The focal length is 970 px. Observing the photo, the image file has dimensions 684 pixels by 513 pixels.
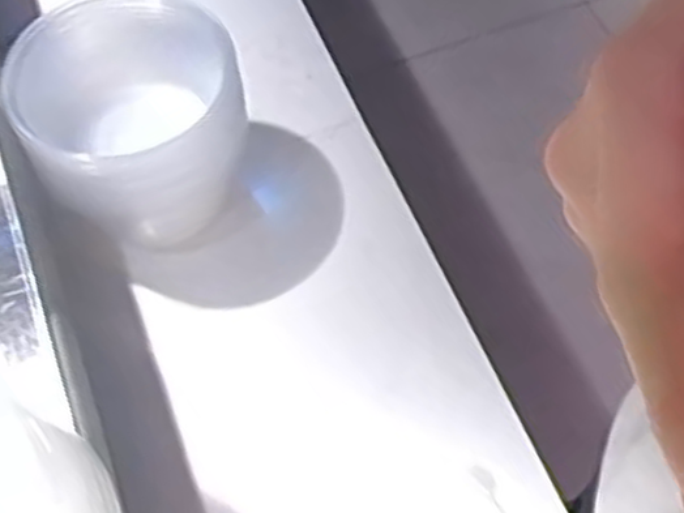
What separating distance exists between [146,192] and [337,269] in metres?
0.122

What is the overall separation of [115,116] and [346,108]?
5.63 inches

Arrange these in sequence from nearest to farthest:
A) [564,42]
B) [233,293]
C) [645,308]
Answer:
[645,308], [233,293], [564,42]

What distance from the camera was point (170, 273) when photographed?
22.03 inches

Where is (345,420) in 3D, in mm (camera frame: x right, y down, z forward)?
(2, 84, 499)

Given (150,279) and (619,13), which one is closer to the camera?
(150,279)

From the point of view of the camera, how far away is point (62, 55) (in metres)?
0.526

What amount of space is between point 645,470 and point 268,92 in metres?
0.340

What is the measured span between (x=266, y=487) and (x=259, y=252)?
14.4cm

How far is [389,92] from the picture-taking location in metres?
1.597

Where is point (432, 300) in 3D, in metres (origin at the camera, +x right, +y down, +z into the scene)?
(0.051, 0.025, 0.544)

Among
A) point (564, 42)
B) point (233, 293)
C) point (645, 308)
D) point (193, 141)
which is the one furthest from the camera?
point (564, 42)

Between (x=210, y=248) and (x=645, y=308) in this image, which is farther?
(x=210, y=248)

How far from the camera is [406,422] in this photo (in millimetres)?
498

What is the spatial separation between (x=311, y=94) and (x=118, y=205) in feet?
0.572

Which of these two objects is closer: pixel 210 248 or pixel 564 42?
pixel 210 248

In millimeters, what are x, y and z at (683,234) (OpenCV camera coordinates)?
(53, -3, 150)

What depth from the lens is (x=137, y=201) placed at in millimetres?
498

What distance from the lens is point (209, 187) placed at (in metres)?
0.516

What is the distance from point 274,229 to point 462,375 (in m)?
0.144

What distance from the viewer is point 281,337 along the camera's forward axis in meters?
0.536

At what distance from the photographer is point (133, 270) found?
1.841 feet

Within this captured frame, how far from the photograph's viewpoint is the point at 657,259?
150 millimetres
